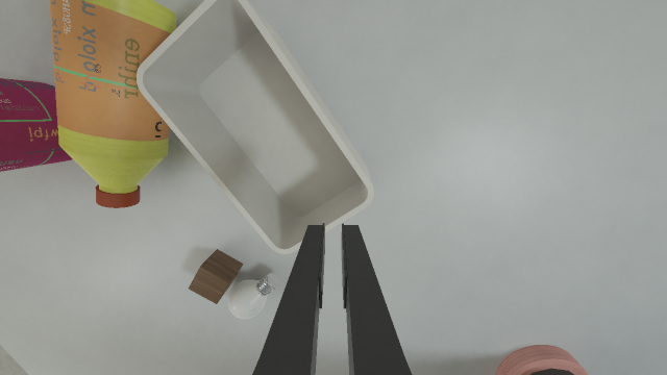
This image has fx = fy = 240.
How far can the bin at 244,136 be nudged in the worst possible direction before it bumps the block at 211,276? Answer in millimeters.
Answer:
83 millimeters
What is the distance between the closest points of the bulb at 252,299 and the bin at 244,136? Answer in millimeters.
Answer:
62 millimeters
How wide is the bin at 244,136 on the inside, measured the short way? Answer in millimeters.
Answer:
83 millimeters
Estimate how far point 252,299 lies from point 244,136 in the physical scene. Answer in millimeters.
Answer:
161 millimeters
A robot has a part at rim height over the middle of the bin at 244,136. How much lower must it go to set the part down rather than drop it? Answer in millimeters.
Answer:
62 millimeters
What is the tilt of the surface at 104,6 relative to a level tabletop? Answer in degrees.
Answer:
30 degrees
